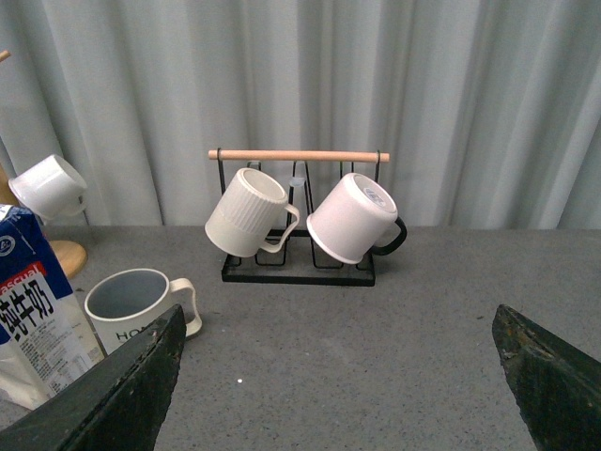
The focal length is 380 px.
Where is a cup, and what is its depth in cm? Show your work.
Pixel: (130, 298)
Edge pixels: (90, 318), (196, 295)
Span in the image = √((196 - 90)² + (318 - 295)²) = 108 px
Real span ≈ 11.5 cm
Depth = focal length · real span / span in the image = 380 · 11.5 / 108 = 40.5 cm
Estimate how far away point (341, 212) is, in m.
0.464
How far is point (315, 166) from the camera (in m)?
0.580
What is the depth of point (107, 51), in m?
0.537
